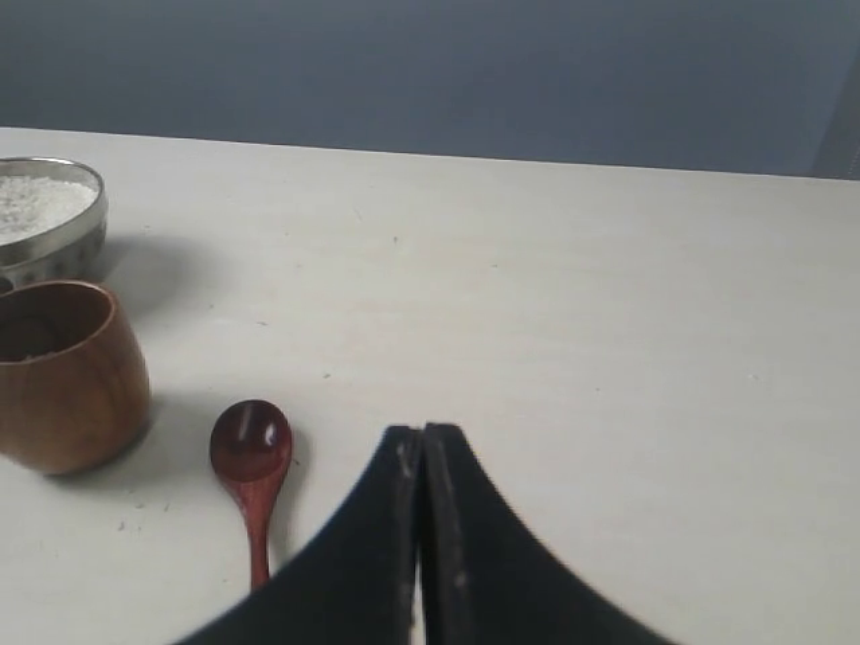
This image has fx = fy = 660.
[request] Determine how far the end effector tips are from the cup. In mm, please.
[reply] 240
[request] From the tips of the fingers, how far is it to the rice-heaped bowl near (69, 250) in mm?
[reply] 385
